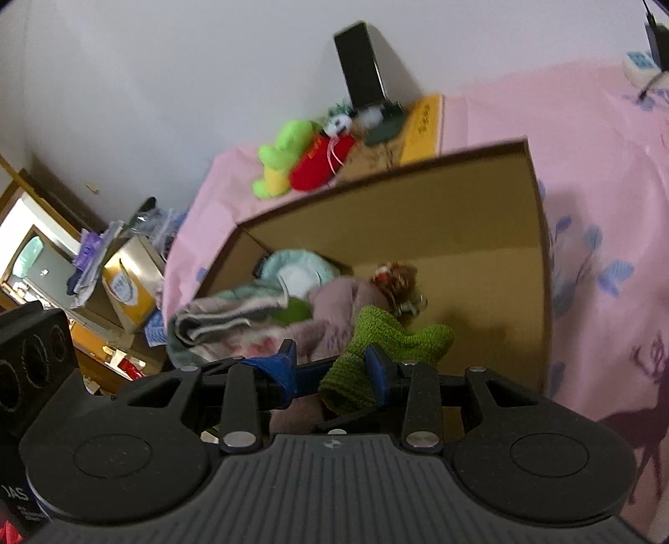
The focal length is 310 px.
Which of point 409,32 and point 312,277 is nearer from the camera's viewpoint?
point 312,277

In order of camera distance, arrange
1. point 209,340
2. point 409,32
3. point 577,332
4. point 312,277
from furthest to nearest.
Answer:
point 409,32 → point 312,277 → point 209,340 → point 577,332

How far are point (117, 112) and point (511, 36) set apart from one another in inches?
42.49

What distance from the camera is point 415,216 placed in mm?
257

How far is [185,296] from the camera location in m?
0.62

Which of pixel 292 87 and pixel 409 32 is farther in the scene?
pixel 292 87

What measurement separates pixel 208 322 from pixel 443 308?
0.666 ft

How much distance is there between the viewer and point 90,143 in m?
0.90

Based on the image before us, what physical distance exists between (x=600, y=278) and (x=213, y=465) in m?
0.26

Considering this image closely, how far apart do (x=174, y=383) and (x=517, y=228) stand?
250mm

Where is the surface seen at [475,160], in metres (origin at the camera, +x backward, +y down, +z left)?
(-0.190, -0.078, -0.097)

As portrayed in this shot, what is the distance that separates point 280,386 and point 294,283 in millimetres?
237

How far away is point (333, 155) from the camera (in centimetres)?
52.6

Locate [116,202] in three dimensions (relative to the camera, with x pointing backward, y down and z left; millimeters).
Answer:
(-1269, -362, 1108)

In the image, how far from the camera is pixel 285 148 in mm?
564

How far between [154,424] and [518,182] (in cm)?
23.5

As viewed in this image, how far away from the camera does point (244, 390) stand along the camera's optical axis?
0.08m

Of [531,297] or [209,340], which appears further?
[209,340]

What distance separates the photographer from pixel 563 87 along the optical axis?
0.993 ft

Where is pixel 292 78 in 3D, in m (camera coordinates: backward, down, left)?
(-0.546, -0.402, 0.087)

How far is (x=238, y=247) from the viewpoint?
1.146ft

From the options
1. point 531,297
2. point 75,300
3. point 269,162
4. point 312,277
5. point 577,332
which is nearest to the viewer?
point 577,332

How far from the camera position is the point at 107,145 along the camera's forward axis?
889 mm
